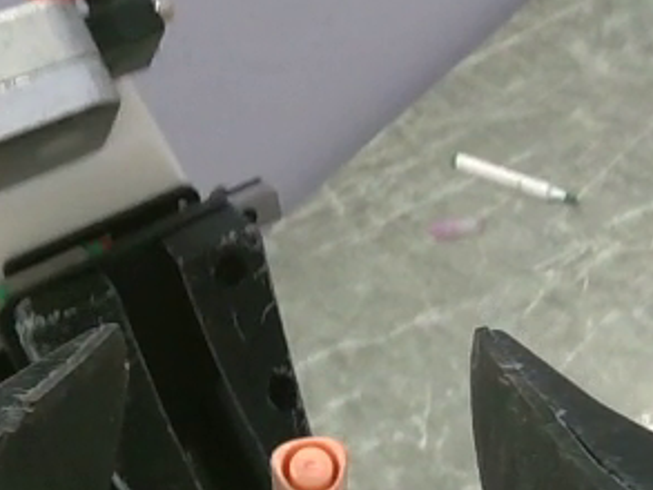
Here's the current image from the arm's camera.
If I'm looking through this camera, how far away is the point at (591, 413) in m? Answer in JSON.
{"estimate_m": 0.102}

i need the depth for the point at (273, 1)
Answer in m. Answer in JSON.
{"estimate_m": 0.680}

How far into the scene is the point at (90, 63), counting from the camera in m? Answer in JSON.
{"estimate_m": 0.163}

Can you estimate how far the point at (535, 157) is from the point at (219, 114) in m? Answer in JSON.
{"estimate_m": 0.253}

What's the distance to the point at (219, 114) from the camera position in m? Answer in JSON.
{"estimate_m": 0.712}

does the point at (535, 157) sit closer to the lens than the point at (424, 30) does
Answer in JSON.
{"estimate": true}

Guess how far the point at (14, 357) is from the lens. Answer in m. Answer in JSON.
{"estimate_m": 0.193}

